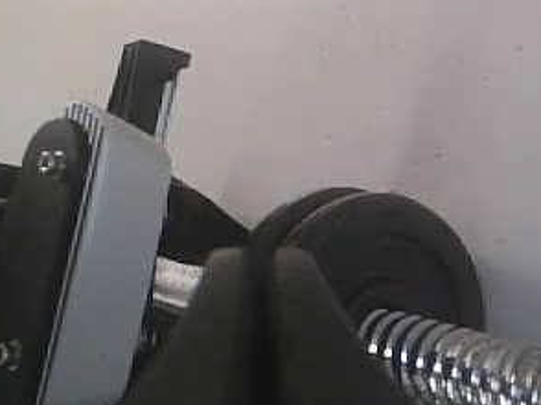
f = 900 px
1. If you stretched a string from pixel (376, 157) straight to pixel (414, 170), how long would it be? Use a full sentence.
Pixel (376, 157) and pixel (414, 170) sit about 0.022 meters from each other.
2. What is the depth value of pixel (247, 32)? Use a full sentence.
From the viewpoint of this photo, pixel (247, 32) is 0.430 meters away.
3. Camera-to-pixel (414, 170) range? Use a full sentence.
Pixel (414, 170) sits 0.340 meters from the camera.
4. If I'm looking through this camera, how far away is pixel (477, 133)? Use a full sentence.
From the lens, pixel (477, 133) is about 0.318 meters away.
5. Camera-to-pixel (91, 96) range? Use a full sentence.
By my estimate, pixel (91, 96) is 0.558 meters from the camera.
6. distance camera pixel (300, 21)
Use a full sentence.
Seen from the camera, pixel (300, 21) lies at a depth of 0.397 meters.
